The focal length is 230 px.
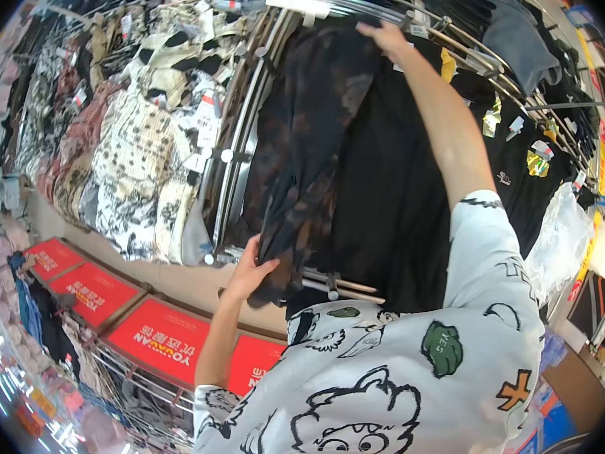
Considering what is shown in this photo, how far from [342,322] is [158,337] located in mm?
1197

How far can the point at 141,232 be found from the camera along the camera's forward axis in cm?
44.6

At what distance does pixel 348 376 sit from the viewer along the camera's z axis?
0.23m

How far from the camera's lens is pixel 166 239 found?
0.47m

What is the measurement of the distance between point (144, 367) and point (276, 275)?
1.08 m

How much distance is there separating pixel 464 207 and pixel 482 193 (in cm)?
3.0

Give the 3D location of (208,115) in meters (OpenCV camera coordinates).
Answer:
(-0.199, -0.234, 0.421)

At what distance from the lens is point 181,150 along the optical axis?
0.44 meters

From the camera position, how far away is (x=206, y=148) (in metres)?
0.44

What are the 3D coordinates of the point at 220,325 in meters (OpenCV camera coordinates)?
(-0.151, 0.182, 0.384)

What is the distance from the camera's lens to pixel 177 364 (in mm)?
978

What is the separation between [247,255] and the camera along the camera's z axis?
0.46m

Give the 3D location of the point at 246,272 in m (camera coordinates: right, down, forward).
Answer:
(-0.110, 0.089, 0.439)

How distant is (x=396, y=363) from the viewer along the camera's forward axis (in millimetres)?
193

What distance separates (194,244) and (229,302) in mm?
168

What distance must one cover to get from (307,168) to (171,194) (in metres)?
0.31

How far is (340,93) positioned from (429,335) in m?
0.43

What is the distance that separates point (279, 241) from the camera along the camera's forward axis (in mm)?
488
